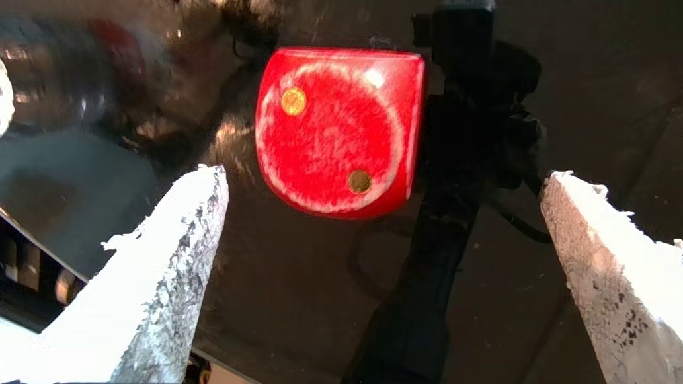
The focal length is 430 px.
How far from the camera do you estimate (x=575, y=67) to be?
15.6 cm

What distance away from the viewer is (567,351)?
0.189 m

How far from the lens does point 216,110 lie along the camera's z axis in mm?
194

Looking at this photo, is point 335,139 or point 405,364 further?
point 405,364

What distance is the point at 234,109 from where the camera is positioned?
19.2 cm

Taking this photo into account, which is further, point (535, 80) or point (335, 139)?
point (535, 80)

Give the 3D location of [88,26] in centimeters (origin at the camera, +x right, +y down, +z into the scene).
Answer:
(-11.6, -7.5, 19.7)

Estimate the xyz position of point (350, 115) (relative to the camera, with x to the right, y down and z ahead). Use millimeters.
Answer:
(2, -22, 126)

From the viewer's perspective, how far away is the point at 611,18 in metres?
0.149

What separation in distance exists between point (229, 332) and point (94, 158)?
114 mm

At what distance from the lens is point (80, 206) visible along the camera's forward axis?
0.228 metres

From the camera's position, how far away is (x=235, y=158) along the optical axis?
198mm

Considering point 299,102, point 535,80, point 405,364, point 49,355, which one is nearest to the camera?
point 49,355

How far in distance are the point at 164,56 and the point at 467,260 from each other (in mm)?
162

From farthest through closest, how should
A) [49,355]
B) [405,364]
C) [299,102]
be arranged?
1. [405,364]
2. [299,102]
3. [49,355]

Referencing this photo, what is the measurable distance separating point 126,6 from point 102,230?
11.5cm

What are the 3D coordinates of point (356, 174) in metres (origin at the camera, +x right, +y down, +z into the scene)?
(0.004, -0.005, 0.130)

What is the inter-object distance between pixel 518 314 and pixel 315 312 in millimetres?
96

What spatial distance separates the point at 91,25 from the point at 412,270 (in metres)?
0.184

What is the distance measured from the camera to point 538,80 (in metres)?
0.160

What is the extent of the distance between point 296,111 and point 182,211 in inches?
1.80

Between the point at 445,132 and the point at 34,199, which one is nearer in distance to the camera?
the point at 445,132

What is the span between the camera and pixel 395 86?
0.408ft
